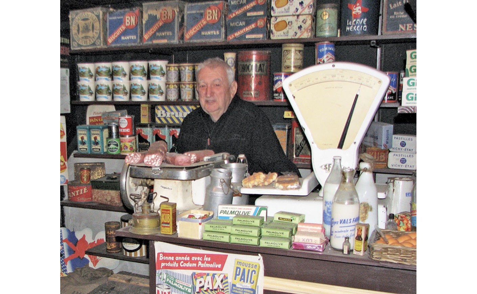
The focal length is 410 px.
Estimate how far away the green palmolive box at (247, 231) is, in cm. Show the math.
Endpoints: (230, 229), (260, 232)
Real span ≈ 9.7 cm
Span in pixels = sqrt((260 - 230)^2 + (232 - 229)^2) = 30 px
Depth = focal length * real span / span in pixels = 410 * 9.7 / 30 = 132.6 cm
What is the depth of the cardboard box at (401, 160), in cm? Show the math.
Endpoints: (387, 160), (416, 162)
Real span ≈ 17.4 cm
Span in pixels = sqrt((416 - 387)^2 + (162 - 160)^2) = 29 px
Depth = focal length * real span / span in pixels = 410 * 17.4 / 29 = 246.0 cm
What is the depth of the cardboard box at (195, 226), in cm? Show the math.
Endpoints: (177, 217), (213, 217)
Real span ≈ 12.0 cm
Span in pixels = 213 - 177 = 36 px
Depth = focal length * real span / span in pixels = 410 * 12.0 / 36 = 136.7 cm
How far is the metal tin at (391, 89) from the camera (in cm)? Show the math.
Endpoints: (392, 72), (390, 102)
Real span ≈ 18.6 cm
Span in pixels = sqrt((392 - 390)^2 + (102 - 72)^2) = 30 px
Depth = focal length * real span / span in pixels = 410 * 18.6 / 30 = 254.2 cm
